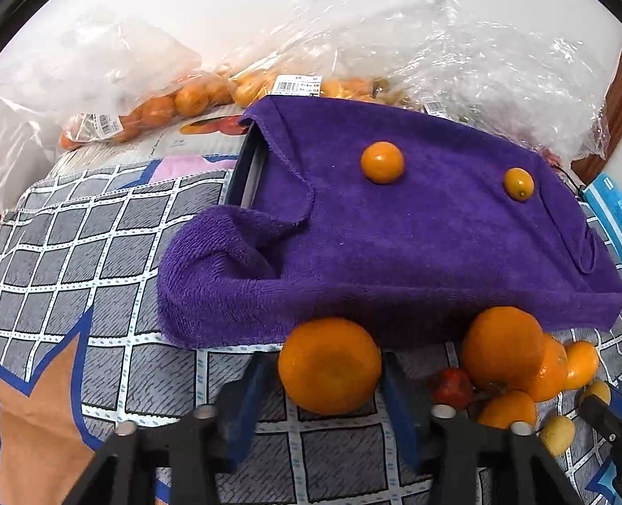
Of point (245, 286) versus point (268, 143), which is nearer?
point (245, 286)

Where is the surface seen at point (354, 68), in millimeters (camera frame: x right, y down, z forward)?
(48, -221, 276)

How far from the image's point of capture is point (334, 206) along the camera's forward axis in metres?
0.18

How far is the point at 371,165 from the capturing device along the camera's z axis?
18.8cm

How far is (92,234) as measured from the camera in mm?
159

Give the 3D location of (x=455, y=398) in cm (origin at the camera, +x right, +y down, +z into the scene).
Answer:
(6.4, 6.3, 9.8)

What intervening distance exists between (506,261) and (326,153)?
0.537 feet

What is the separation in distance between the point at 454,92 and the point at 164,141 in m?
0.31

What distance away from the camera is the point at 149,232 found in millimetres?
161

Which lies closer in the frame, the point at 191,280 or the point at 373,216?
the point at 191,280

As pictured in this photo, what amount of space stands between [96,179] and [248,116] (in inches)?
6.02

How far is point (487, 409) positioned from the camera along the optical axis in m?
0.10

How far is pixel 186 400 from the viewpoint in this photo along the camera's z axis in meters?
0.10

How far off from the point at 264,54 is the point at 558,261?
37.1 cm

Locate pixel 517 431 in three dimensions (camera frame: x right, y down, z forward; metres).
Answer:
(0.061, 0.050, 0.052)

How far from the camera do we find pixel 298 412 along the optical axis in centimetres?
10.5

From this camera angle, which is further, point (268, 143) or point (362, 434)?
point (268, 143)

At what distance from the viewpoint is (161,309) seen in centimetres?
11.1

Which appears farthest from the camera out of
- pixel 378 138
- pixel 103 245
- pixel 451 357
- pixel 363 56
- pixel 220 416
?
pixel 363 56

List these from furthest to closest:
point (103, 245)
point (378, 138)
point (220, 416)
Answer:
point (378, 138)
point (103, 245)
point (220, 416)

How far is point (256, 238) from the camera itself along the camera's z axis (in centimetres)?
13.5

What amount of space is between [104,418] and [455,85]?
1.308 ft

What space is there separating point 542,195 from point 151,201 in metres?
0.38
